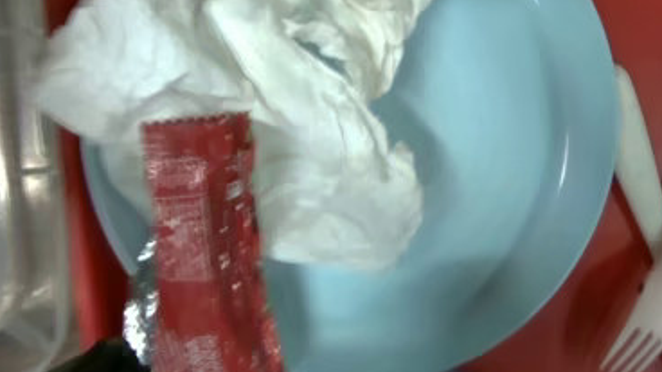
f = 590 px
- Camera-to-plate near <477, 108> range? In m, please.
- 0.219 metres
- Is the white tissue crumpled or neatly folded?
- The white tissue is crumpled.
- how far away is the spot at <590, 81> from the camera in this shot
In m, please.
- 0.207 metres
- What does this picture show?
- A red wrapper is in front of a light blue plate with crumpled white tissue on it, with a red surface beneath and a white fork at the lower right.
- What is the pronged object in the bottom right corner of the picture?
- It is a white fork.
